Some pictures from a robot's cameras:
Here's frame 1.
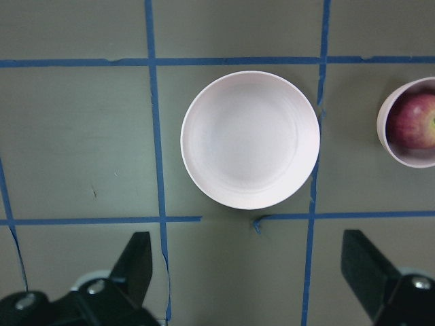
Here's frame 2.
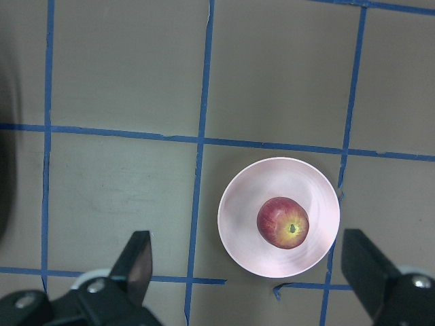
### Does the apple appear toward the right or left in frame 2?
right

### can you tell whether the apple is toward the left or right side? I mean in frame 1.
right

